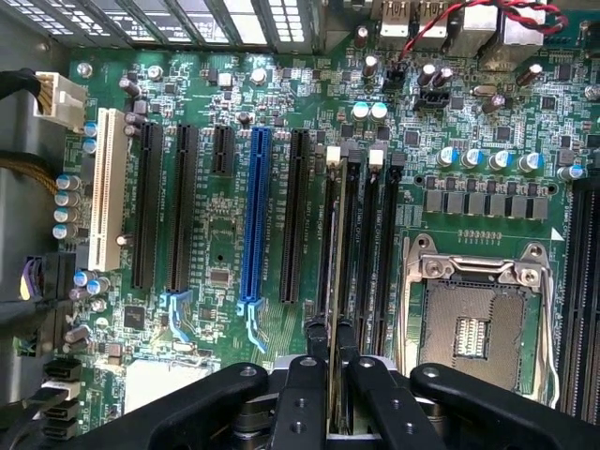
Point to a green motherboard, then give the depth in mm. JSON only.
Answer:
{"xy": [216, 234], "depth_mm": 202}

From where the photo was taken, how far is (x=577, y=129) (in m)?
0.18

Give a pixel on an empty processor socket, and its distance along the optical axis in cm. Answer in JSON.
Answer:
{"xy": [478, 319], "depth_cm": 18.8}

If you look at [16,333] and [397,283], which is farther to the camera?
[397,283]

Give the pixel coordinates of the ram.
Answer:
[335,281]

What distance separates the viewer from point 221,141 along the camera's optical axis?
19.3 cm

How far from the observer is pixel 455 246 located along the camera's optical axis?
19.0cm

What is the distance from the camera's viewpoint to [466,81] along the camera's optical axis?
0.19 metres

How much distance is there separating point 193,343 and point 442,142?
17.2cm

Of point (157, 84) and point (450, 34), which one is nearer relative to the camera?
point (450, 34)

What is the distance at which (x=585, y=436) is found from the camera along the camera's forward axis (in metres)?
0.07

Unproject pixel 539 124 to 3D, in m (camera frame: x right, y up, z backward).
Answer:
(0.122, 0.054, -0.186)

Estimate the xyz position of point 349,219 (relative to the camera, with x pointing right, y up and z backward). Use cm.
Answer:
(2.6, 0.5, -19.2)

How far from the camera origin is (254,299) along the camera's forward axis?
0.628 feet

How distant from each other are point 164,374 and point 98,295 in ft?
0.19

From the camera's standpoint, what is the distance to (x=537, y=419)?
0.261 feet

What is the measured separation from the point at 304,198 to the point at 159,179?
0.266 feet

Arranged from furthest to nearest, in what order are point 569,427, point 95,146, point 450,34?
point 95,146, point 450,34, point 569,427

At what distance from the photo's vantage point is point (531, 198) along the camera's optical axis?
181 millimetres

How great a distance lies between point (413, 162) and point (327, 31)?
0.08 metres
